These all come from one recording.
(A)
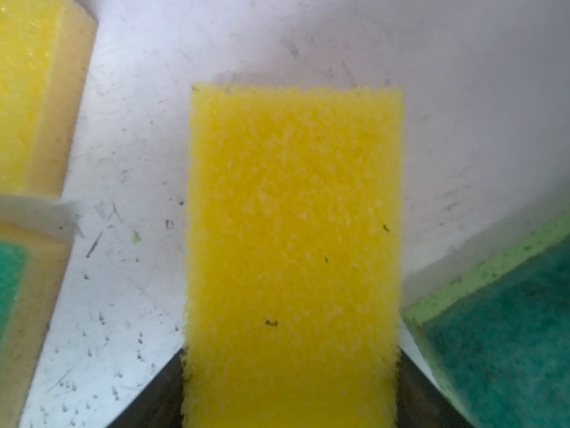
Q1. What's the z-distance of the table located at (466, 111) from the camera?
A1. 9.4 cm

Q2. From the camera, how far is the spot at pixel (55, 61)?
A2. 8.2 cm

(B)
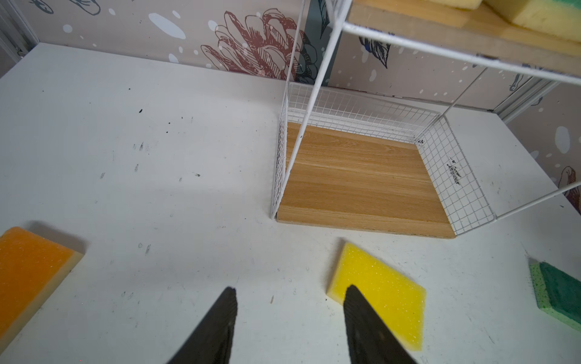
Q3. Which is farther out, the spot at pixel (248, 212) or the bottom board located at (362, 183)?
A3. The bottom board located at (362, 183)

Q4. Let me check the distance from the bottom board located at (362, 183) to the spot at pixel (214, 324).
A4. 31.6 cm

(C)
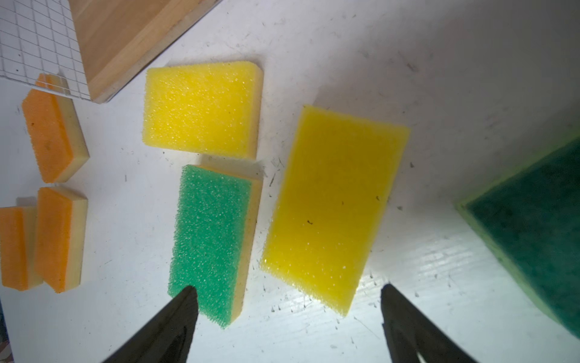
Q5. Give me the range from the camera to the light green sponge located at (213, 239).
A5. 16.8 cm

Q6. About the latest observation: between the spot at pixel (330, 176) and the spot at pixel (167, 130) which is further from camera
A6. The spot at pixel (167, 130)

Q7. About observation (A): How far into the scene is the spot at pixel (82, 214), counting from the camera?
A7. 9.8 cm

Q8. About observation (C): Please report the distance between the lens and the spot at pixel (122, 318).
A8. 24.9 cm

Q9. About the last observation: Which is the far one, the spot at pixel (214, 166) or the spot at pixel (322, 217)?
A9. The spot at pixel (214, 166)

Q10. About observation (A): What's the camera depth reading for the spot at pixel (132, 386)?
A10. 10.0 cm

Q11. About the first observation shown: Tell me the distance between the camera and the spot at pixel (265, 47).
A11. 9.5 cm

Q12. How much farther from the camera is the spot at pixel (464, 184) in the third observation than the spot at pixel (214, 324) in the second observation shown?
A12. 5.3 cm

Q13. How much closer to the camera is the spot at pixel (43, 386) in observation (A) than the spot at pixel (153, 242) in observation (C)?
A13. 12.3 cm

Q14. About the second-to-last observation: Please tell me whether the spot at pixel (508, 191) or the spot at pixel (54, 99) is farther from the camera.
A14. The spot at pixel (508, 191)

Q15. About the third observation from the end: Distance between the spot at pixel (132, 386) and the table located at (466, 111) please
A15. 17.1 cm

